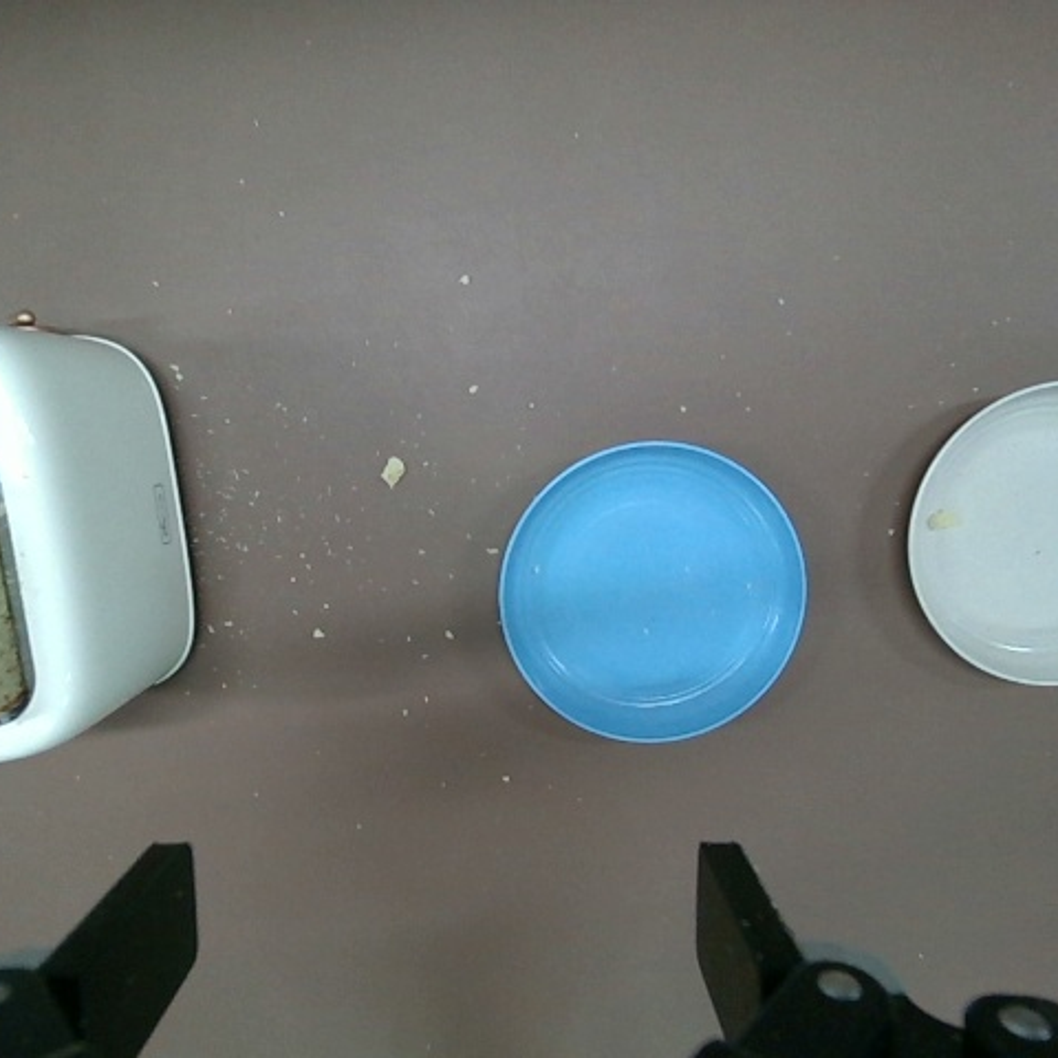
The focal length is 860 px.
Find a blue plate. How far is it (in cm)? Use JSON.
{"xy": [655, 560], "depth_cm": 57.2}
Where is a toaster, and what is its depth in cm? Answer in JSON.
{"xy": [51, 413], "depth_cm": 42.4}
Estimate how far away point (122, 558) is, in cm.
47.4
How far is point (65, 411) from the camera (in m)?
0.436
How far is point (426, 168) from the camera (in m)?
0.543
